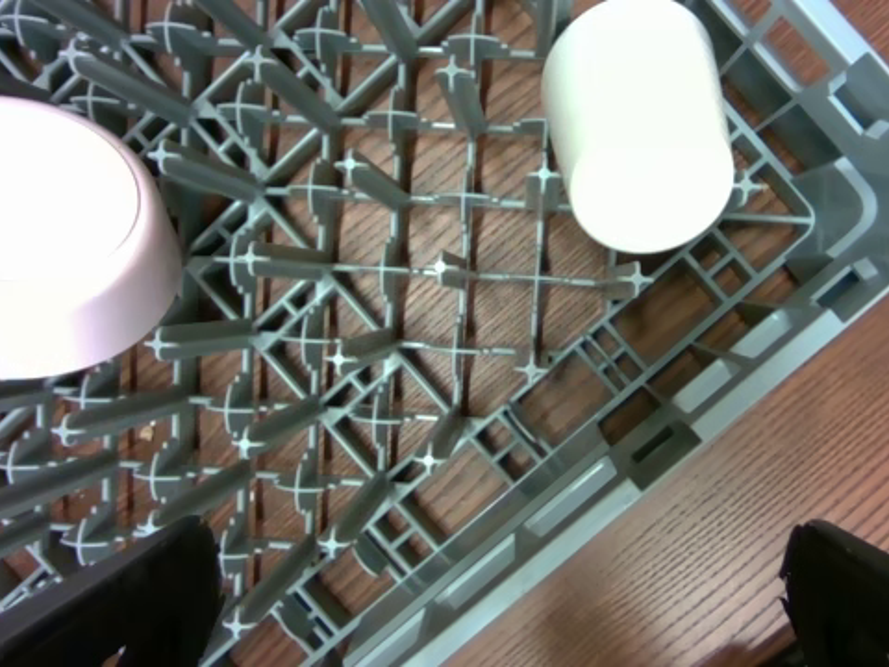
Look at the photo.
Operator: Along the approach direction, how far must the gripper still advance to reach the white cup at pixel (49, 258)?
Robot: 146 mm
Operator: vertical offset, wrist-cam image, gripper line to the white cup at pixel (49, 258)
Robot: up: 2 mm
Operator: Which way, and how far, should the hand shift sideways to be centered on the white cup at pixel (49, 258)?
Robot: left: 174 mm
